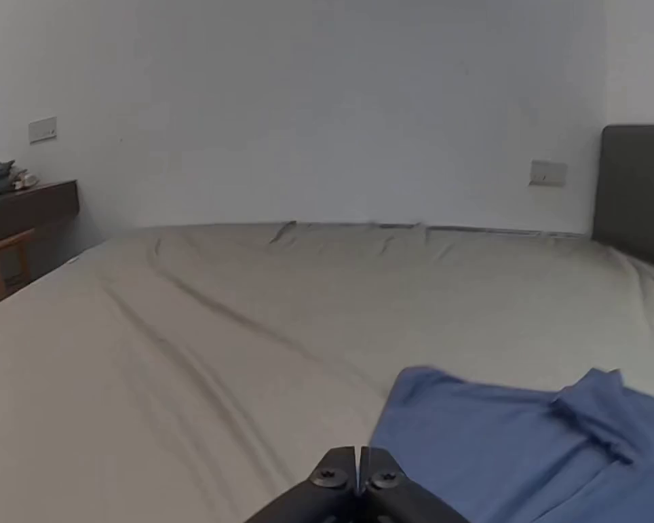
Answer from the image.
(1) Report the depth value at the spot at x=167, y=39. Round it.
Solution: 1.3 m
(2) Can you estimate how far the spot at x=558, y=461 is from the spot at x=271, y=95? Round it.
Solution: 1.4 m
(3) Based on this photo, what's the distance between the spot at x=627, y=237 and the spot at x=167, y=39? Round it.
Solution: 2.0 m
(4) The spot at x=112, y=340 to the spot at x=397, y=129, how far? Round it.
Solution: 1.2 m
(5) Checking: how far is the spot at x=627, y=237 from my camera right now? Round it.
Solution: 1.2 m
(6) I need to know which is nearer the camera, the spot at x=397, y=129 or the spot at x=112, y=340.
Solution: the spot at x=112, y=340
